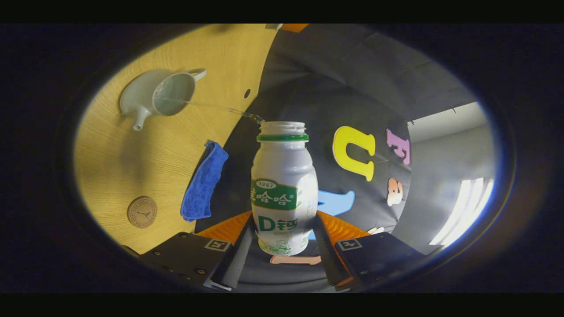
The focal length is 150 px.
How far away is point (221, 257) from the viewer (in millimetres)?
60

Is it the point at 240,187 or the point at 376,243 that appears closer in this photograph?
the point at 376,243

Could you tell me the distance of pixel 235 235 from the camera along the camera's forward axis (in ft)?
0.308

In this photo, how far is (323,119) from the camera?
633mm

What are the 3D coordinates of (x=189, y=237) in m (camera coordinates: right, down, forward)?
(-0.060, 0.049, 0.073)

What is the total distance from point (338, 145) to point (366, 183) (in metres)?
0.229

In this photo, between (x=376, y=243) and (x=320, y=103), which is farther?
(x=320, y=103)

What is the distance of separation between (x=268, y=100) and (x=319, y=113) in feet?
0.835

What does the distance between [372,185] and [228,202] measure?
0.610 meters

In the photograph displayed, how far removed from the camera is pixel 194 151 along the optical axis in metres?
0.280

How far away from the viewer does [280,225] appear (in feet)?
0.354

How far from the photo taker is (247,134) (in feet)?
1.705

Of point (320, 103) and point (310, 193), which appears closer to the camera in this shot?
point (310, 193)

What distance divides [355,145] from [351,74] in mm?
483

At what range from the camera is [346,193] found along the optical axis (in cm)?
53.0

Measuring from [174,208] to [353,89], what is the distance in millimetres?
929

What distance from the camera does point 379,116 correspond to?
0.614 m

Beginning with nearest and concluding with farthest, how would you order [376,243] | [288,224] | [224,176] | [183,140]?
1. [376,243]
2. [288,224]
3. [183,140]
4. [224,176]

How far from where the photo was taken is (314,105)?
0.618 meters

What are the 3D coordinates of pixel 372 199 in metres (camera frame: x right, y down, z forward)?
(0.426, 0.141, 0.550)

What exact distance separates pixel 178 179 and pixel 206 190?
0.138 metres

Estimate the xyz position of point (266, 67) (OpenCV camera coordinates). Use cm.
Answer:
(-5.7, -55.1, 50.2)

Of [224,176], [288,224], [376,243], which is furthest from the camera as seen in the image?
[224,176]
